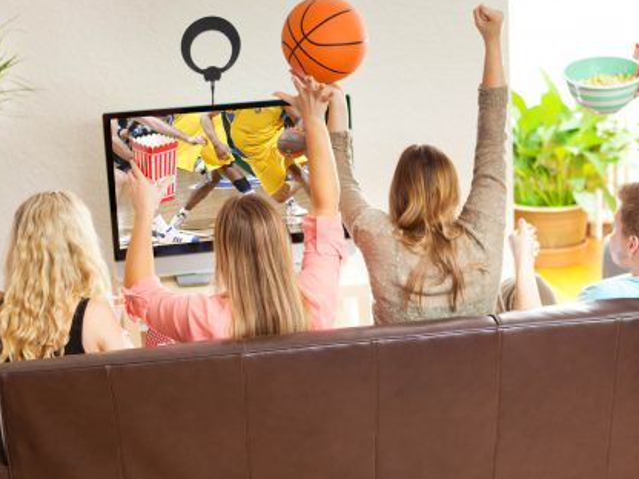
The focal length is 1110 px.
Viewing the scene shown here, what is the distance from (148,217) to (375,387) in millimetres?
820

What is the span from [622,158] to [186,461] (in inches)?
185

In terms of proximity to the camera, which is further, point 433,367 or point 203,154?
point 203,154

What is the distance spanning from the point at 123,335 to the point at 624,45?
465cm

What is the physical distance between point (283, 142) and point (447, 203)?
186 centimetres

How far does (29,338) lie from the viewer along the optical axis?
2.66 meters

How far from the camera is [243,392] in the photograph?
7.65 feet

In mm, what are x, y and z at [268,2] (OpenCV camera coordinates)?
(-211, -977, 4585)

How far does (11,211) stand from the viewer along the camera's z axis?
4.54 meters

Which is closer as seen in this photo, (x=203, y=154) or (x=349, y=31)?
(x=349, y=31)

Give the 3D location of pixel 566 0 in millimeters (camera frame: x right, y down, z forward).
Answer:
(1455, -1411, 6493)

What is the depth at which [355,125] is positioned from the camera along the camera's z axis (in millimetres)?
4775

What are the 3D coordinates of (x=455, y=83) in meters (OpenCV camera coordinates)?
(0.59, -0.68, 4.81)

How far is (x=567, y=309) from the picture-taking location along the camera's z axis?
247cm

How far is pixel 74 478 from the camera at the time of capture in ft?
7.58

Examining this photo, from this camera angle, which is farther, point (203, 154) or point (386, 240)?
point (203, 154)

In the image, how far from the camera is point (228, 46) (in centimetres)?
459

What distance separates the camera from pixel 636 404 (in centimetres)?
251

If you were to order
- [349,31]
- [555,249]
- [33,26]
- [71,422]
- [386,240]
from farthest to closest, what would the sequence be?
[555,249]
[33,26]
[349,31]
[386,240]
[71,422]

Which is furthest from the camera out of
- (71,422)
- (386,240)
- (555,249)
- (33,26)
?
(555,249)

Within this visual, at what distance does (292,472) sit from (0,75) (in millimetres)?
2621

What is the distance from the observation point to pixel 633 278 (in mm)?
2749

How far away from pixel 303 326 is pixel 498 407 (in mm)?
473
